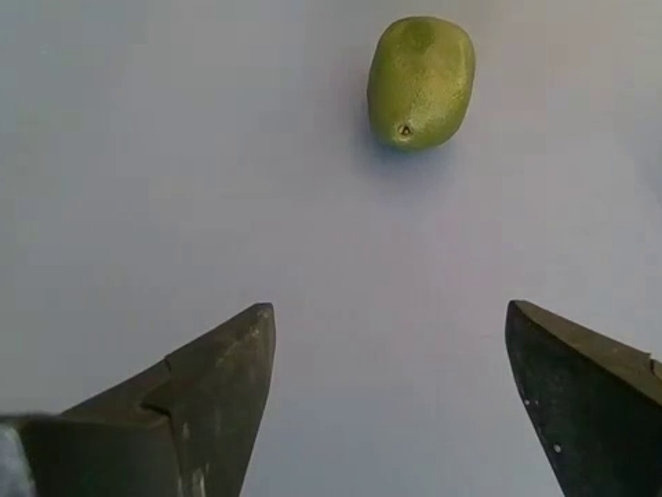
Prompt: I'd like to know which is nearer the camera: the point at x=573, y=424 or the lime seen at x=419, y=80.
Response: The point at x=573, y=424.

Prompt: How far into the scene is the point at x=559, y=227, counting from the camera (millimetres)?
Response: 216 mm.

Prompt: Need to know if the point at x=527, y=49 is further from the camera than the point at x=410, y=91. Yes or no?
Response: Yes.

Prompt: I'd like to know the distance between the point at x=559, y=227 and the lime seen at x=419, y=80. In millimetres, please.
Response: 99 mm.

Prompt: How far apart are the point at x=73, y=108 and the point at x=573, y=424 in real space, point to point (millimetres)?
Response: 264 mm.

